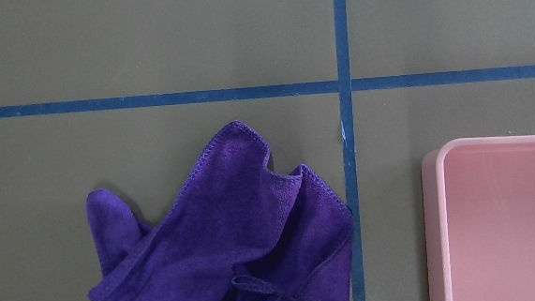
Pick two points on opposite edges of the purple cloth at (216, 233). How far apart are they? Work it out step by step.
Actual size ≈ 21.8 cm
Opposite edges: (92, 233), (350, 233)
Apparent size = 350 - 92 = 258 px
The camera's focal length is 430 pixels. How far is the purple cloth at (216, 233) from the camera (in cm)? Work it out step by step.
Depth = focal length · actual size / apparent size = 430 · 21.8 / 258 = 36.3 cm
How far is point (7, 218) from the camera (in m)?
0.38
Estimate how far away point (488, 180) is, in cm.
34.0
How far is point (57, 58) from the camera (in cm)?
38.4
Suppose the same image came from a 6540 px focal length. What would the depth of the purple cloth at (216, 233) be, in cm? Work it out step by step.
Depth = focal length · actual size / apparent size = 6540 · 21.8 / 258 = 552.6 cm
